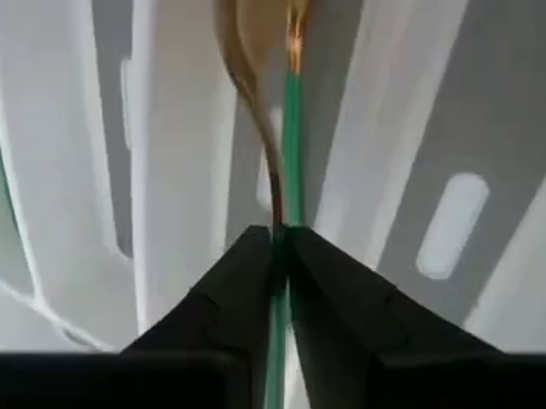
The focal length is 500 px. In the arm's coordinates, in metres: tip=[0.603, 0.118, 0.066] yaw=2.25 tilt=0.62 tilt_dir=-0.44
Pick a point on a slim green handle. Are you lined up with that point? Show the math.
Slim green handle: at (293, 141)
Spot straight below the gripper: (376, 132)
Gap right in the image ≈ -0.024 m
Gap up in the image ≈ -0.009 m
Image right, in the arm's axes = (cos(yaw), sin(yaw)) = (cos(2.25), sin(2.25)) = (-0.628, 0.778)
Image up, in the arm's axes = (-sin(yaw), cos(yaw)) = (-0.778, -0.628)
Move = gap right * image right + gap up * image up = -0.024 * (-0.628, 0.778) + (-0.009) * (-0.778, -0.628) = (0.022, -0.013) m
Goal = tip + move = (0.603, 0.118) + (0.022, -0.013) = (0.625, 0.105) m
Length of the move = sqrt(0.022^2 + (-0.013)^2) = 0.026 m
Lined up (within 0.02 m)? 0.026 >= 0.02, so no
